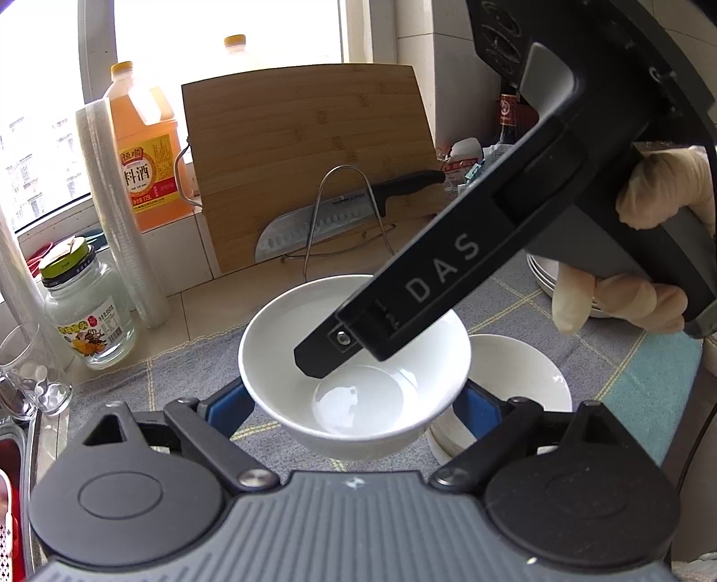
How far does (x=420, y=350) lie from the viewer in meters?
0.170

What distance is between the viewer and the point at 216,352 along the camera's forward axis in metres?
0.340

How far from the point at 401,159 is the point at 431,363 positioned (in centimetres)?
38.0

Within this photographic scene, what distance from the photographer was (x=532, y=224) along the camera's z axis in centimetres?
6.1

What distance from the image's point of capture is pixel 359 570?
3.7 centimetres

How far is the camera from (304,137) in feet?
1.273

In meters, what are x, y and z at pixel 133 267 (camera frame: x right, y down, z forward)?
(-0.269, -0.041, 0.340)

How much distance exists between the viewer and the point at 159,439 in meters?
0.082

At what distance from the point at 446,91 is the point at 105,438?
0.651 m

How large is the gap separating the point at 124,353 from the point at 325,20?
0.678 meters

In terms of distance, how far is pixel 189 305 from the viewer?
422 mm

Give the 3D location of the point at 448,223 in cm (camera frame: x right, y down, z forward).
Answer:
(1.9, -1.6, 6.4)

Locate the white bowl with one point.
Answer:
[354, 358]

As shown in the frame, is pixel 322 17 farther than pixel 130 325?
Yes

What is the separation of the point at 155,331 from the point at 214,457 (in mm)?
391

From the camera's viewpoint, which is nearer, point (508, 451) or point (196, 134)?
point (508, 451)

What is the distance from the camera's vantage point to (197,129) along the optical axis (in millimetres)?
329

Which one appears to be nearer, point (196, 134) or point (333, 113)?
point (196, 134)
